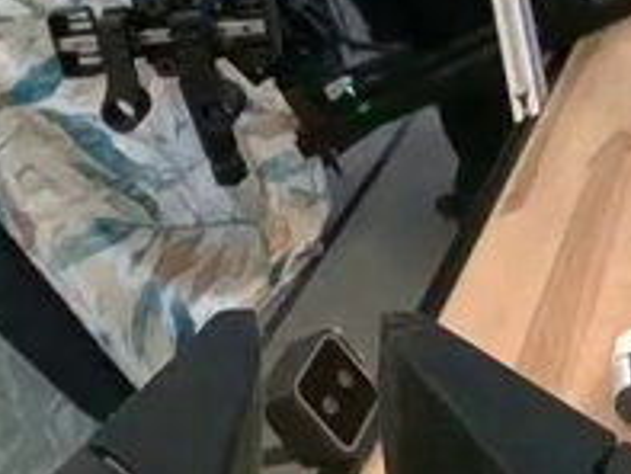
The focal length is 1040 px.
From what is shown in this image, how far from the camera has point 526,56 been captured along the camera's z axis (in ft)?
2.438

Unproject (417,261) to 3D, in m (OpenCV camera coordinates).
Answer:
(0.062, 0.014, 0.651)

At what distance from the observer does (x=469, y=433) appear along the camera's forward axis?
0.082 m

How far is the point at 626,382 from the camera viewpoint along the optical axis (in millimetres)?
402

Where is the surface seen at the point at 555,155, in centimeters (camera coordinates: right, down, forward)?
(14.8, -5.1, 65.6)

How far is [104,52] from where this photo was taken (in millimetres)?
747

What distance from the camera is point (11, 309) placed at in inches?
68.21

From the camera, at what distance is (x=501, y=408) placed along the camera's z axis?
0.085m

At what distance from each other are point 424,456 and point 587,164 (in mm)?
542

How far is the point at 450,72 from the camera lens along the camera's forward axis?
841mm

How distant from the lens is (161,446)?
7.5cm

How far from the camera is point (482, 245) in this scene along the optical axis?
0.615 metres

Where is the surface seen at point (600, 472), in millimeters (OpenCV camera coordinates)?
(20, 16, 74)
